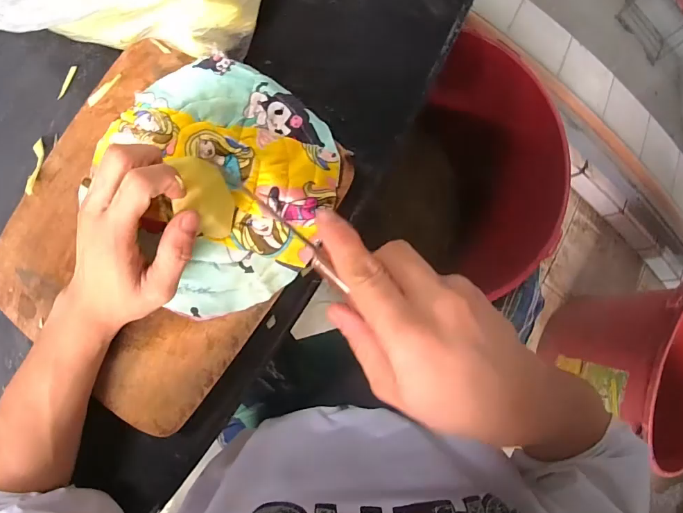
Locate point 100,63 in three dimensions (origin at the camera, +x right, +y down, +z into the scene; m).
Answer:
(-0.234, -0.186, 0.337)

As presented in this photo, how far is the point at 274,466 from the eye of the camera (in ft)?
1.128

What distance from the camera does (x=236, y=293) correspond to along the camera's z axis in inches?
12.54

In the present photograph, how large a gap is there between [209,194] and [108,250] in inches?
3.04

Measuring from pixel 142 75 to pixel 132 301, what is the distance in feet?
0.655

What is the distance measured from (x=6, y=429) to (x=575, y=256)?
4.492 ft

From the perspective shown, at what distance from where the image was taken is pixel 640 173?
3.317 ft

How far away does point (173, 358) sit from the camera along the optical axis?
0.313 m

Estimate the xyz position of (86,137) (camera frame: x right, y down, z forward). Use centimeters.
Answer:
(-21.7, -9.8, 30.6)

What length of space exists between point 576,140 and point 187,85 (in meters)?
1.108

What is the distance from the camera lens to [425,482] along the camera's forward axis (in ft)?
1.013

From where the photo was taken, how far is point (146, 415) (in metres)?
0.309

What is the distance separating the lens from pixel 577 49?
1.103 metres

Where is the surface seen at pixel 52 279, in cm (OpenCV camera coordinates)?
(-24.2, 2.8, 30.1)

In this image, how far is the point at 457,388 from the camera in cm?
19.7

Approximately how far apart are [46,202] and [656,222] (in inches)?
58.75

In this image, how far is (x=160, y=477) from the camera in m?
0.339
